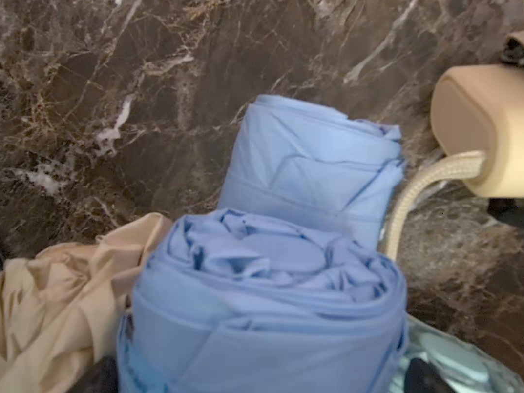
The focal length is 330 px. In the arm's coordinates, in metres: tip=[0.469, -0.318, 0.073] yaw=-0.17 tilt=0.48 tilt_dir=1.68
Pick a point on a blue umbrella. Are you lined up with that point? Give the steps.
Blue umbrella: at (316, 169)
Where the gripper would land: (278, 308)
Gap right in the picture ~ 0.016 m
Gap up in the picture ~ 0.056 m
Picture right, in the arm's axes = (cos(yaw), sin(yaw)) = (cos(-0.17), sin(-0.17)) = (0.986, -0.169)
Picture up, in the arm's axes = (-sin(yaw), cos(yaw)) = (0.169, 0.986)
Move = gap right * picture right + gap up * picture up = 0.016 * (0.986, -0.169) + 0.056 * (0.169, 0.986) = (0.025, 0.053) m
New position = tip + move = (0.469, -0.318) + (0.025, 0.053) = (0.494, -0.265) m
Length of the move = sqrt(0.025**2 + 0.053**2) = 0.059 m
Lined up (within 0.02 m)? 0.059 >= 0.02, so no
